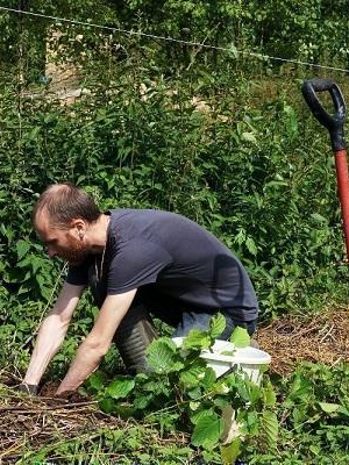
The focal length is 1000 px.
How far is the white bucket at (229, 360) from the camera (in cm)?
377.0
